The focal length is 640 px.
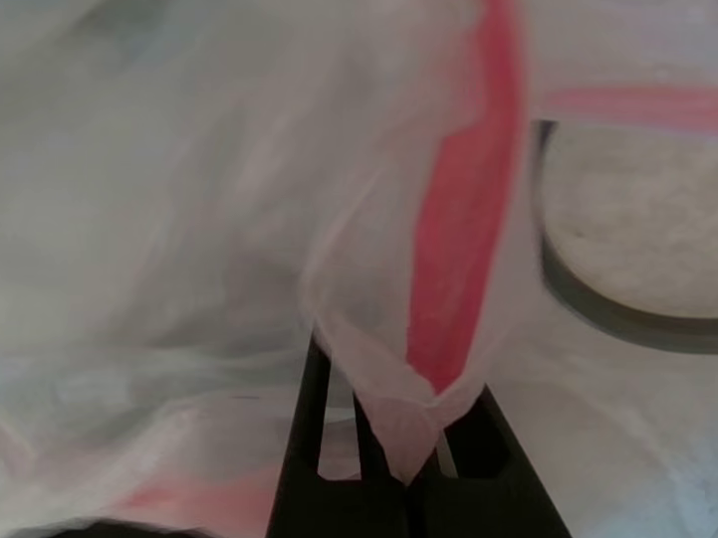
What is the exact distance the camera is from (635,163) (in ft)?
1.213

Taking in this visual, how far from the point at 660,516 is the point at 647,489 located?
0.036m

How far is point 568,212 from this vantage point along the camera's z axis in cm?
39.7

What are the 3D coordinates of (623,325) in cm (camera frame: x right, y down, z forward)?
(18.0, 3.9, 44.3)

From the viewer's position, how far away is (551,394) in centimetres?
49.6

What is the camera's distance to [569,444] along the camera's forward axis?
527mm

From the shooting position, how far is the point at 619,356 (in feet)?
1.511

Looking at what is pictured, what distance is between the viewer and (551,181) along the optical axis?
0.384 metres

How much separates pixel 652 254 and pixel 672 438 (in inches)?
7.03

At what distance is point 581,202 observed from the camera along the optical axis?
1.281 ft

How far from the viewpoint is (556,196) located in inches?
15.35

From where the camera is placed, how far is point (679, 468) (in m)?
0.518

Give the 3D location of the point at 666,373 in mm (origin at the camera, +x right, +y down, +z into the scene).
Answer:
(220, 75, 464)

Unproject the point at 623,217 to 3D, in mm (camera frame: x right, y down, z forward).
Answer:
(158, -31, 394)
